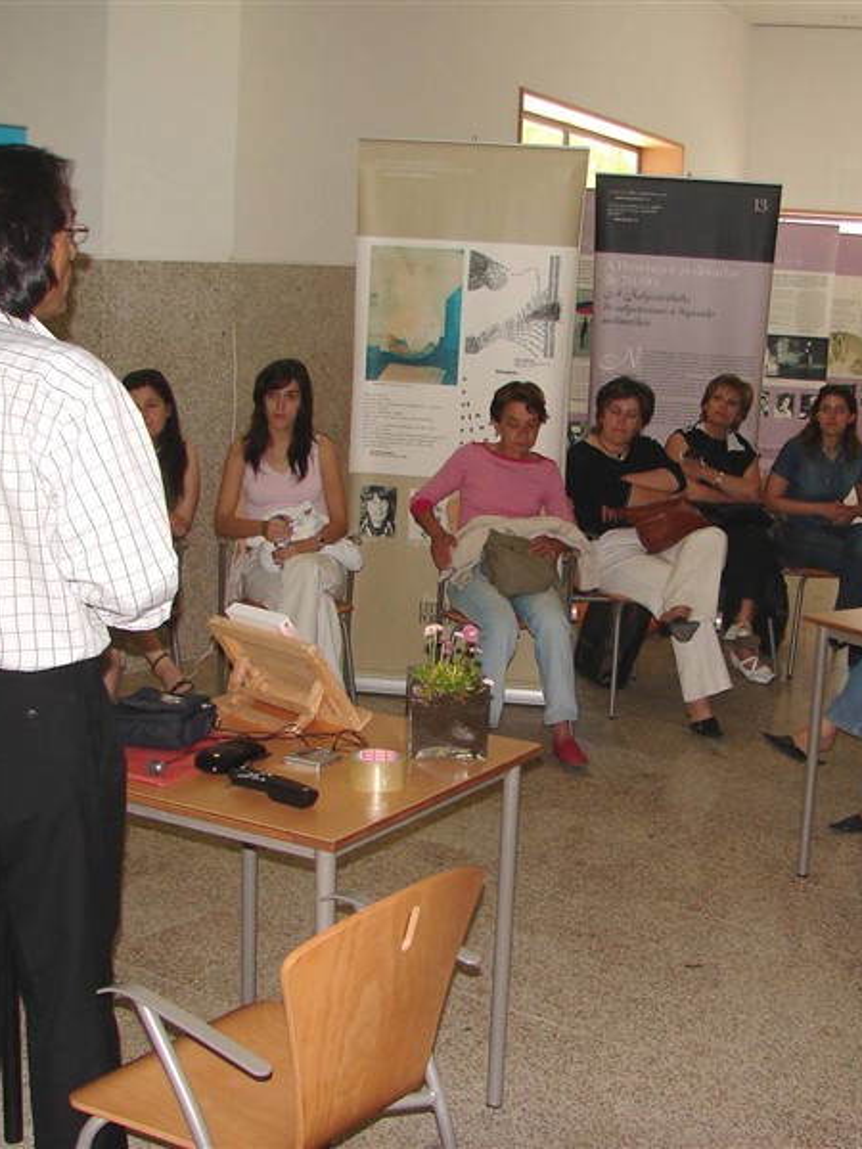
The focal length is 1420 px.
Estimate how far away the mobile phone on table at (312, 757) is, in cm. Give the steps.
Edges: (287, 754), (337, 761)
Actual size ≈ 9.4 cm
Size in the image = sqrt((337 - 287)^2 + (761 - 754)^2) = 50 px
Depth = focal length * actual size / size in the image = 1420 * 9.4 / 50 = 267.0 cm
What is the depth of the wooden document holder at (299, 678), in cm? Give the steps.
Edges: (218, 714), (371, 714)
Actual size ≈ 30.2 cm
Size in the image = 371 - 218 = 153 px
Depth = focal length * actual size / size in the image = 1420 * 30.2 / 153 = 280.3 cm
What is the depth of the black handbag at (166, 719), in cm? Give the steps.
Edges: (116, 715), (215, 724)
Actual size ≈ 18.7 cm
Size in the image = sqrt((215 - 116)^2 + (724 - 715)^2) = 99 px
Depth = focal length * actual size / size in the image = 1420 * 18.7 / 99 = 268.2 cm
